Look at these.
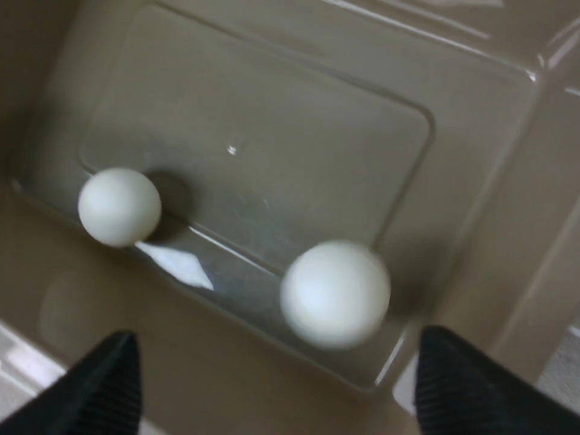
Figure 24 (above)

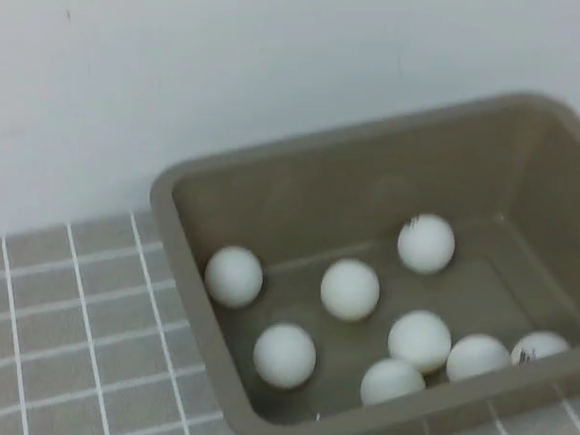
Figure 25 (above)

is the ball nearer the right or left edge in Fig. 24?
Left
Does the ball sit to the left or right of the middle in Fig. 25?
Right
